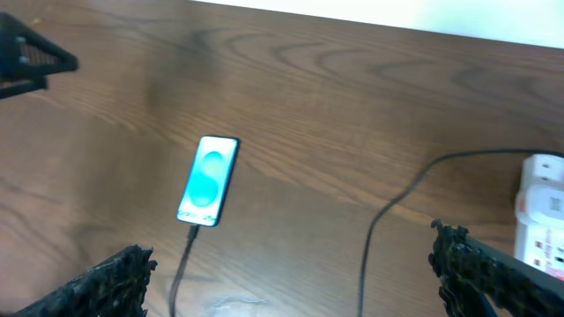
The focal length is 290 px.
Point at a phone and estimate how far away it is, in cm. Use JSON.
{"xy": [200, 206], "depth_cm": 47.7}
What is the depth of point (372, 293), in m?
0.389
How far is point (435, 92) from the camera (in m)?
0.477
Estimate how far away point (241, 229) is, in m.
0.458
